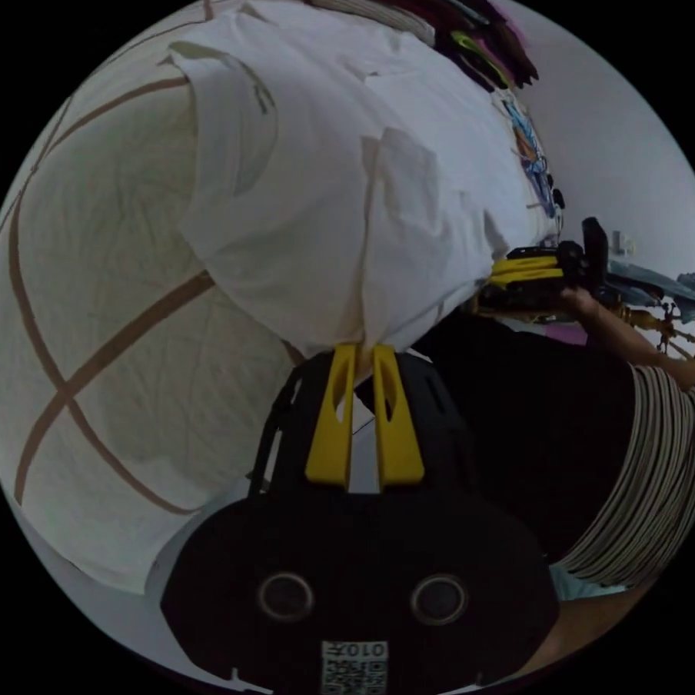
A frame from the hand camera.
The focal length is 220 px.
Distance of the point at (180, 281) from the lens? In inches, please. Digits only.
4.5
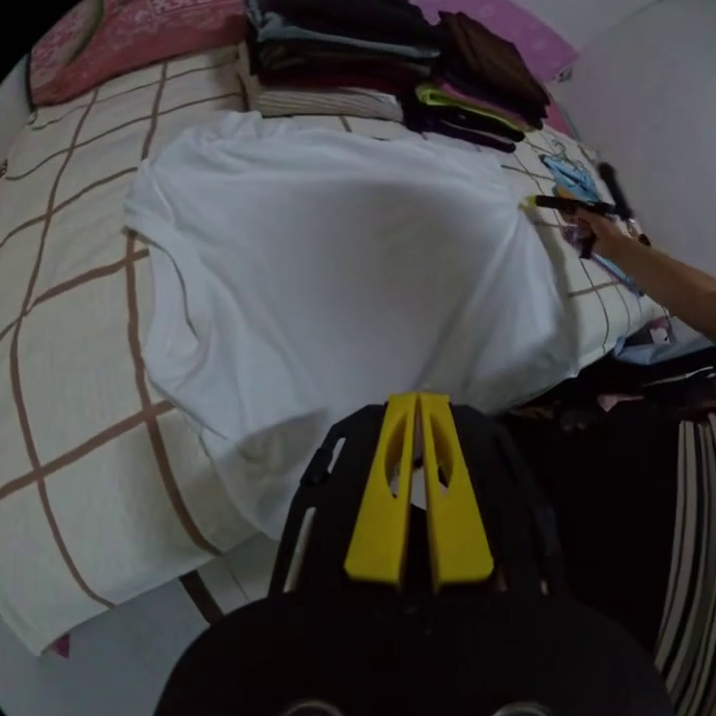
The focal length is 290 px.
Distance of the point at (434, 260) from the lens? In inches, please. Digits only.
16.5
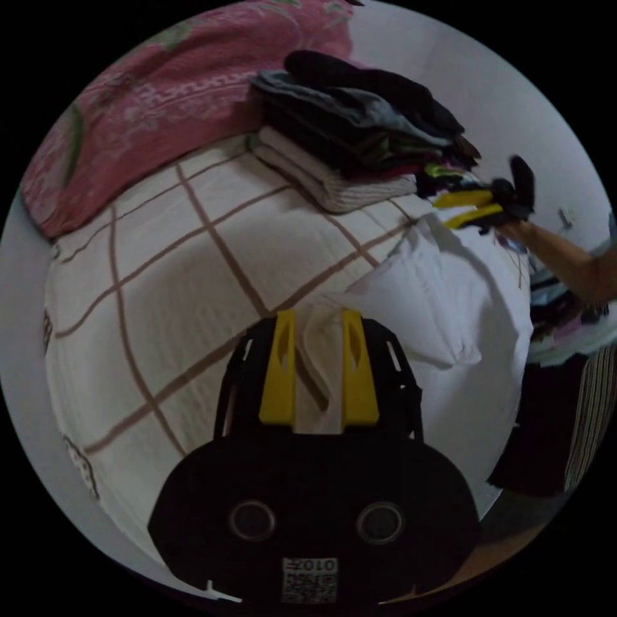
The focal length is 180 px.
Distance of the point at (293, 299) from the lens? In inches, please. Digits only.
8.7
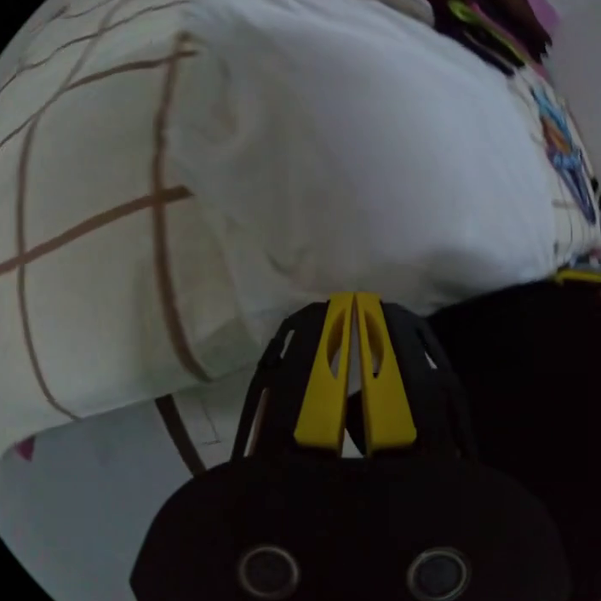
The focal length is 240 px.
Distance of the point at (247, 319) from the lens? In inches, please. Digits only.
7.8
